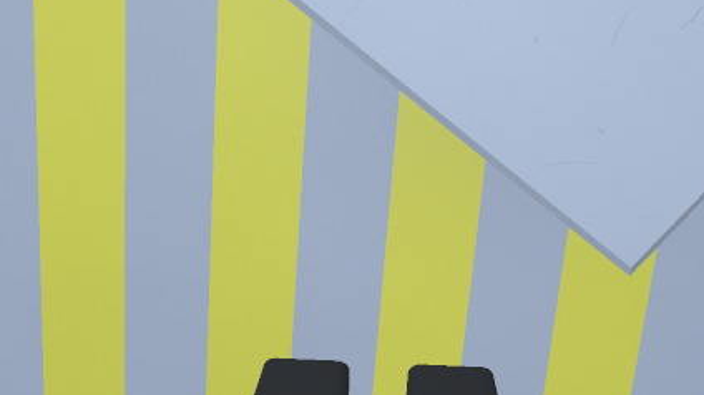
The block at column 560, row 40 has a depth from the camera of 9 cm.
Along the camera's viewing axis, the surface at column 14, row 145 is 16 cm out.
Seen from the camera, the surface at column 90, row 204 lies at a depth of 16 cm.
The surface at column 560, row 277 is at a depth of 15 cm.
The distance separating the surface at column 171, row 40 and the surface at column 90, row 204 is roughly 4 cm.
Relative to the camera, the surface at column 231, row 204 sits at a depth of 16 cm.
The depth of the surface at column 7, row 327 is 17 cm.
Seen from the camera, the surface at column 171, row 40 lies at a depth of 15 cm.
